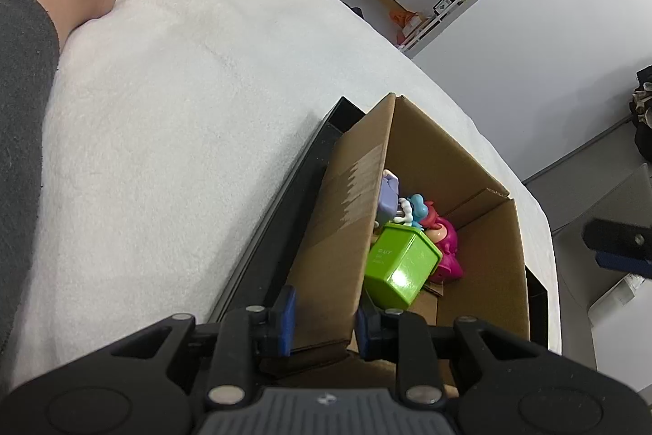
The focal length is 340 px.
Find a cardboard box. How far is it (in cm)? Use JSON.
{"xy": [347, 188], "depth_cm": 19.9}
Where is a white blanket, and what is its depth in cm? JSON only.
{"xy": [187, 100], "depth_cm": 24.6}
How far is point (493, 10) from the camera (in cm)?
111.2
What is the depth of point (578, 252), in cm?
76.5
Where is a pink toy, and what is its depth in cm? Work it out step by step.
Pixel: (438, 229)
Opposite edges: (434, 209), (447, 279)
Size in pixels = sqrt((447 - 434)^2 + (279 - 209)^2) = 71 px
Actual size ≈ 6.2 cm
Distance from the camera = focal length * actual size / size in pixels = 340 * 6.2 / 71 = 29.7 cm
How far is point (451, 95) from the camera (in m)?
1.465
